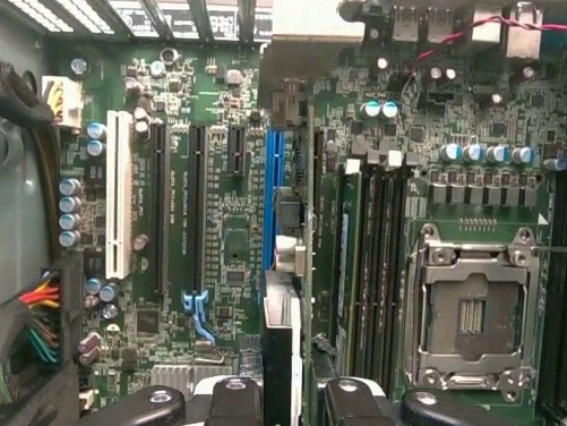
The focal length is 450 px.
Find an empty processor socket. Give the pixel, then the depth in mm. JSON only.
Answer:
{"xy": [471, 318], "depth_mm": 257}

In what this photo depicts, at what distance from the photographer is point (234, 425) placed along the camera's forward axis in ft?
0.291

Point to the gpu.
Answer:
[282, 347]

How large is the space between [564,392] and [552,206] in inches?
4.27

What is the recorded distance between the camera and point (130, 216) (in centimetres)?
23.7

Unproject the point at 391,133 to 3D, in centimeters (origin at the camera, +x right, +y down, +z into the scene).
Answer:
(5.8, -4.4, 24.6)

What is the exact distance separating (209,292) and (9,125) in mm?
128

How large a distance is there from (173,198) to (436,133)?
0.148 metres

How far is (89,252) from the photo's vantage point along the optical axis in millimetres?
235

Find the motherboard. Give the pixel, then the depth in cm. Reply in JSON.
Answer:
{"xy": [218, 241], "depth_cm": 24.4}

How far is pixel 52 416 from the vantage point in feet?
0.629

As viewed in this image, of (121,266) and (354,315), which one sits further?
(354,315)

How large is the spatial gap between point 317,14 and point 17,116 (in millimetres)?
133

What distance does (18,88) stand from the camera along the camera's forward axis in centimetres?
18.5

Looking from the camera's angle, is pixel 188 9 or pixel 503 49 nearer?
pixel 188 9

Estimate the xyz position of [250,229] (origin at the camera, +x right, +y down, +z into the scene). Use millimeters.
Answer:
(-18, 9, 245)

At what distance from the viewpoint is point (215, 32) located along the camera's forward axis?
21.8 centimetres

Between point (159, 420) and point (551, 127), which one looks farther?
point (551, 127)

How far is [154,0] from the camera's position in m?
0.179

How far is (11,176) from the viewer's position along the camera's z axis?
20.1 cm
